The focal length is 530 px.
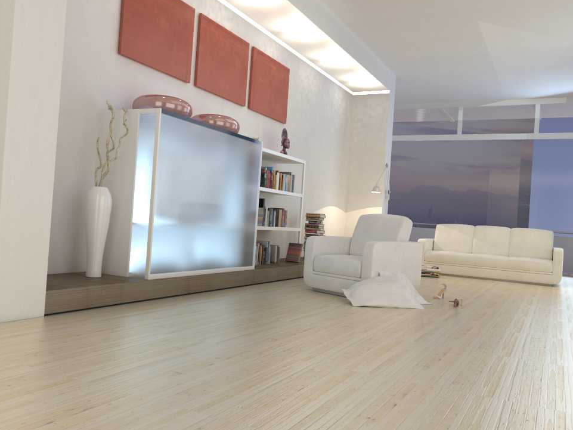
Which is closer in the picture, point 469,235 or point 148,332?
point 148,332

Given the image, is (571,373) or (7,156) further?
(7,156)

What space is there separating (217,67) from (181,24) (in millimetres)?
728

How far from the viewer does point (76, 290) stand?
3611 mm

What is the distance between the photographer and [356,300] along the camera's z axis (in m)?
4.71

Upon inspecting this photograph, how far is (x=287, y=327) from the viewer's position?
3.53m

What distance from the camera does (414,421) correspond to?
6.39ft

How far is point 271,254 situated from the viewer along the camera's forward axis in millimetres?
6802

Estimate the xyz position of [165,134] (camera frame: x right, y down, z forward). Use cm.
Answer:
(-100, -66, 437)

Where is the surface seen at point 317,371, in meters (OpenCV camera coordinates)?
(0.15, 0.75, 2.54)

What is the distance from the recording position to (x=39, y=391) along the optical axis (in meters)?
2.02

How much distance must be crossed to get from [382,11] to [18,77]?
516cm

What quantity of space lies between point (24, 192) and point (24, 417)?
1.82m

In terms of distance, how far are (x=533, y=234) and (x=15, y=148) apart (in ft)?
25.6

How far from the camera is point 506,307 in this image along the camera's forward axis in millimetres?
5223

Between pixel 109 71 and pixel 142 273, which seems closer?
pixel 142 273

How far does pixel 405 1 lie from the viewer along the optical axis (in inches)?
262

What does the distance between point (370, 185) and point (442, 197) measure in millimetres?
7929

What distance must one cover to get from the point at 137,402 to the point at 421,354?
169 centimetres

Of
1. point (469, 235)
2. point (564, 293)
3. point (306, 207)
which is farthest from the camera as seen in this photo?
point (469, 235)

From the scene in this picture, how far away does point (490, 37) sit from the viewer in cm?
767

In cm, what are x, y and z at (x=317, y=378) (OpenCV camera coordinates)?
(14, 75, 242)

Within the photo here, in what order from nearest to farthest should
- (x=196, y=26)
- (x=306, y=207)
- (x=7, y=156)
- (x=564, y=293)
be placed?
(x=7, y=156) → (x=196, y=26) → (x=564, y=293) → (x=306, y=207)
